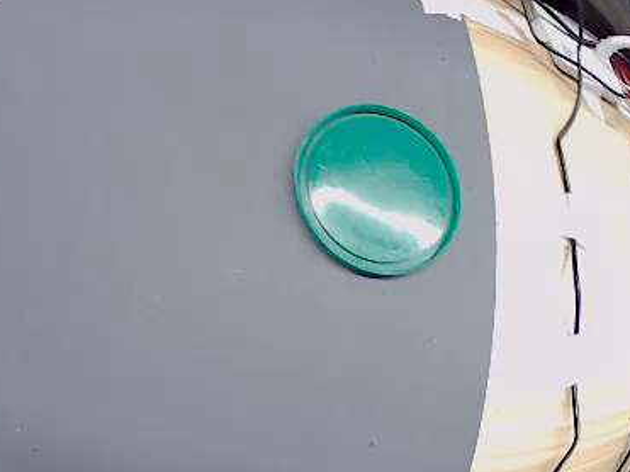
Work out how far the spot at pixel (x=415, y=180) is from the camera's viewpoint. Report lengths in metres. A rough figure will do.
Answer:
0.23 metres
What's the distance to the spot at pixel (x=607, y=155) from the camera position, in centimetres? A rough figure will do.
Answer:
28 centimetres
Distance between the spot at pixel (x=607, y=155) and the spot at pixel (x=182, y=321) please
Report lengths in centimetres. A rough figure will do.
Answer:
32 centimetres
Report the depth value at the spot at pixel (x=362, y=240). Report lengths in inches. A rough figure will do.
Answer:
9 inches
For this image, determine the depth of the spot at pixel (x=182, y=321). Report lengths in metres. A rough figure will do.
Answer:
0.21 metres
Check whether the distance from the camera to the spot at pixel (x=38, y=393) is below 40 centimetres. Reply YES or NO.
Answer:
YES
